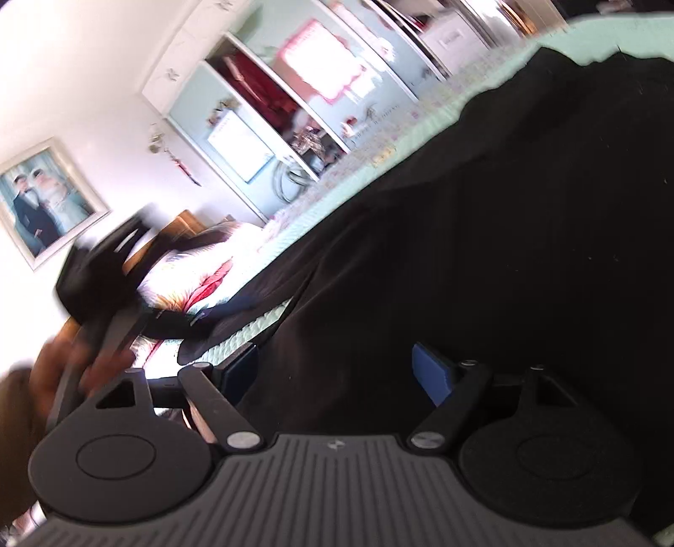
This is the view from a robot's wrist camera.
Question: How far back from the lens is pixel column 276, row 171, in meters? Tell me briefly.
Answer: It's 2.58 m away.

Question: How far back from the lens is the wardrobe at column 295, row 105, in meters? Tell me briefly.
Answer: It's 2.28 m away.

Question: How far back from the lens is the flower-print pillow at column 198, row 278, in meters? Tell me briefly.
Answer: It's 1.43 m away.

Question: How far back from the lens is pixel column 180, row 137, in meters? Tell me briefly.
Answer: It's 2.49 m away.

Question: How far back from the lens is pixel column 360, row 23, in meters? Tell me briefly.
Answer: It's 1.70 m away.

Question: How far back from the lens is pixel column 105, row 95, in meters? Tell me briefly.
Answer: It's 1.84 m away.

